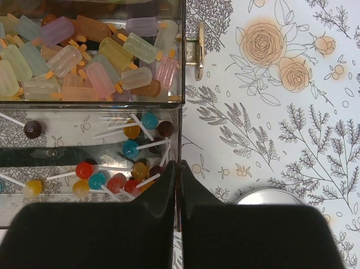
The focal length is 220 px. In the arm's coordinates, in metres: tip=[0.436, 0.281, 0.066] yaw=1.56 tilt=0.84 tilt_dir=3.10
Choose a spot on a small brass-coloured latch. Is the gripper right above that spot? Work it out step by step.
Small brass-coloured latch: at (198, 50)
Going straight down, the gripper lands at: (177, 158)
Error right in the picture ≈ 0.015 m
Error up in the picture ≈ 0.083 m
Picture right, in the arm's axes = (cos(yaw), sin(yaw)) = (cos(1.56), sin(1.56)) = (0.011, 1.000)
Picture up, in the arm's axes = (-sin(yaw), cos(yaw)) = (-1.000, 0.011)
Move = error right * picture right + error up * picture up = 0.015 * (0.011, 1.000) + 0.083 * (-1.000, 0.011) = (-0.083, 0.016) m
Goal = tip + move = (0.436, 0.281) + (-0.083, 0.016) = (0.353, 0.297) m
Distance to move = sqrt((-0.083)^2 + 0.016^2) = 0.085 m
Lined up (within 0.02 m)? 0.085 >= 0.02, so no
